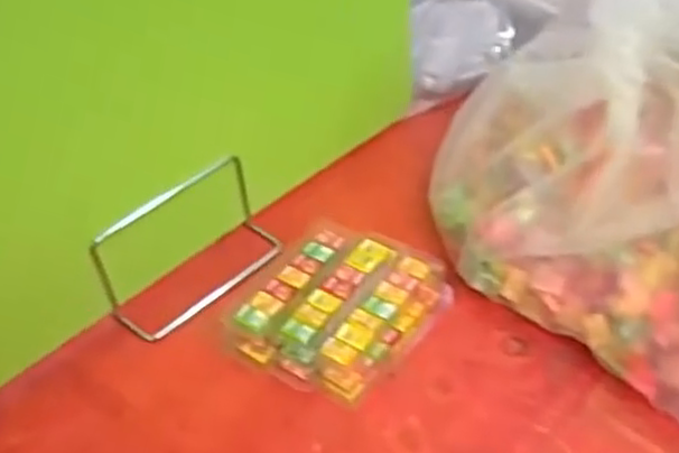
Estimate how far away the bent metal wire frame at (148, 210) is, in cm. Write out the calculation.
Opposite edges: (107, 299), (250, 205)
Physical size ≈ 14.4 cm
Apparent size = √((250 − 107)² + (299 − 205)²) = 171 px
Focal length ≈ 780 px
Depth = focal length × physical size ÷ apparent size = 780 × 14.4 ÷ 171 = 65.7 cm
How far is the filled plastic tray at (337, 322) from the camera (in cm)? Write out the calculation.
Opposite edges: (405, 244), (281, 379)
Physical size ≈ 14.9 cm
Apparent size = √((405 − 281)² + (379 − 244)²) = 183 px
Depth = focal length × physical size ÷ apparent size = 780 × 14.9 ÷ 183 = 63.5 cm
